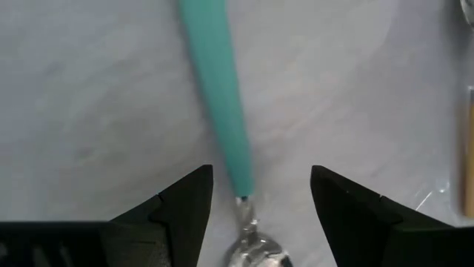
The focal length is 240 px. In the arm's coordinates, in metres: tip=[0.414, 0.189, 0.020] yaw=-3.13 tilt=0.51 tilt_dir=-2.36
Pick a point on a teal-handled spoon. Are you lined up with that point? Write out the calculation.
Teal-handled spoon: at (219, 104)
Spot straight below the gripper: (251, 171)
Error right in the image ≈ -0.019 m
Error up in the image ≈ 0.032 m
Image right, in the arm's axes = (cos(yaw), sin(yaw)) = (cos(-3.13), sin(-3.13)) = (-1.000, -0.012)
Image up, in the arm's axes = (-sin(yaw), cos(yaw)) = (0.012, -1.000)
Move = error right × image right + error up × image up = -0.019 × (-1.000, -0.012) + 0.032 × (0.012, -1.000) = (0.019, -0.032) m
Target = tip + move = (0.414, 0.189) + (0.019, -0.032) = (0.433, 0.157) m
Distance to move = √(0.019² + (-0.032)²) = 0.037 m
Lined up (within 0.02 m)? 0.037 ≥ 0.02, so no
